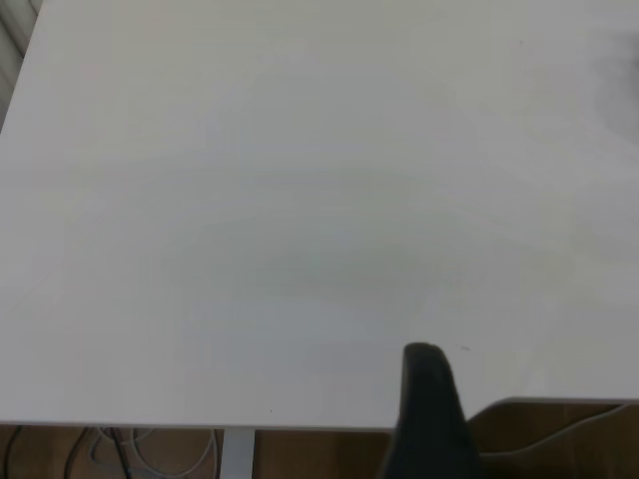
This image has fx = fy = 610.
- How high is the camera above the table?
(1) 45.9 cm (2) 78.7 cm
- (1)
